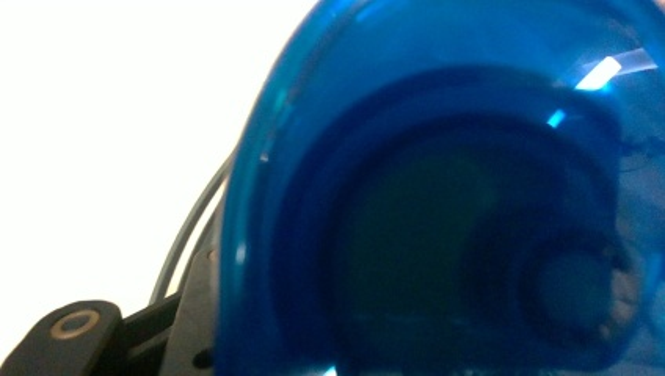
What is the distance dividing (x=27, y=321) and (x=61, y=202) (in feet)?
0.254

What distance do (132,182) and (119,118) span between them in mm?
46

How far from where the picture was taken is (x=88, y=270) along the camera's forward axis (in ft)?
0.714

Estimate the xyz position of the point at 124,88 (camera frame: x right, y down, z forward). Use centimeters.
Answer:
(-14.3, -6.9, 23.2)

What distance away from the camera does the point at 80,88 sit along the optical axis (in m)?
0.233

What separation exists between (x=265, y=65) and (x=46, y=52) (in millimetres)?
156

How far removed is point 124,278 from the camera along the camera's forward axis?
21.6cm

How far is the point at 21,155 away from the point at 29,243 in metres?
0.060

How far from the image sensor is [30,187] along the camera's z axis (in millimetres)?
225

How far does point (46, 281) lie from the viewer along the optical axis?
0.218m

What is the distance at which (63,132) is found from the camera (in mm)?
229

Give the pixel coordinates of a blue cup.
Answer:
[438, 204]

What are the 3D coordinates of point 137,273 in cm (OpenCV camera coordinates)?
(-12.5, 5.5, 21.7)

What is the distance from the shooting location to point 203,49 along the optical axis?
0.767ft

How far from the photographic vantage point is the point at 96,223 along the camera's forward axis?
221mm
